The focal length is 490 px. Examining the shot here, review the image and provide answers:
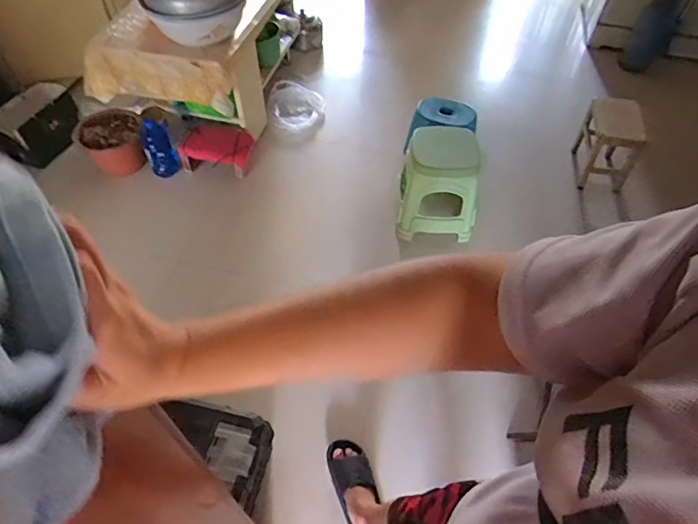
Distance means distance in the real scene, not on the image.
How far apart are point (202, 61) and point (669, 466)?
1811 millimetres

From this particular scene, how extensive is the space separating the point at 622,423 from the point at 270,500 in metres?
1.189

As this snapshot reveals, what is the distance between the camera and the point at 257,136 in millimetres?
2081

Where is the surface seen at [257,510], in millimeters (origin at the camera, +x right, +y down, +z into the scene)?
(-232, 631, 1240)

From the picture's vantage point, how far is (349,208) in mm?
2345

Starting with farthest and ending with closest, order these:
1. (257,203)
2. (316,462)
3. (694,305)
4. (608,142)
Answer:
(257,203)
(608,142)
(316,462)
(694,305)

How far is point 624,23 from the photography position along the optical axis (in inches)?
94.59

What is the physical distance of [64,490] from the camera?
275 mm

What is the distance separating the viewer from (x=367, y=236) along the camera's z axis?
2.404 m

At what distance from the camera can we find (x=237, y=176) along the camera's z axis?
2051 mm

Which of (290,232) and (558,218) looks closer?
(558,218)

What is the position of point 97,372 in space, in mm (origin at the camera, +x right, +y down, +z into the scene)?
(-153, 67, 297)

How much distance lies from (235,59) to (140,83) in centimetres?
36.2

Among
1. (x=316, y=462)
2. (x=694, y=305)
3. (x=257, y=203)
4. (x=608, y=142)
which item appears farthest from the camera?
(x=257, y=203)

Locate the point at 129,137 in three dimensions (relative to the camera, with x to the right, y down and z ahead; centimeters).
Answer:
(-87.3, -49.5, 194.2)

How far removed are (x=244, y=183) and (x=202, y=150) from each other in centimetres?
22.2

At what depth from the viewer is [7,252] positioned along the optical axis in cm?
23.3

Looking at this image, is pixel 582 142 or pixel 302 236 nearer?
pixel 582 142

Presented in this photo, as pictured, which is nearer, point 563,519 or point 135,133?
point 563,519

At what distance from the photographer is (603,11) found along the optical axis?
2.392 metres

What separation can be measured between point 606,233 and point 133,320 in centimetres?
31.5

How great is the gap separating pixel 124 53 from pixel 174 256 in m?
0.797

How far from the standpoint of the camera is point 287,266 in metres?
2.288
